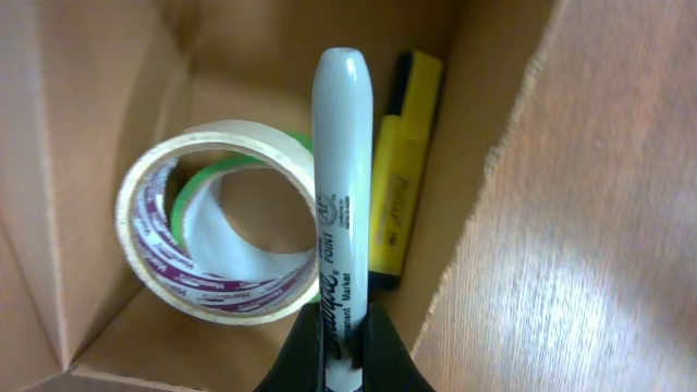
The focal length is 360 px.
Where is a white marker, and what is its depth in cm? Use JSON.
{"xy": [342, 90], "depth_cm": 6.7}
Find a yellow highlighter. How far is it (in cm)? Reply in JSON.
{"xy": [407, 120], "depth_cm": 17.0}
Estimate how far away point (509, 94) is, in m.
0.101
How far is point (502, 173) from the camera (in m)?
0.212
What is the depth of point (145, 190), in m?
0.144
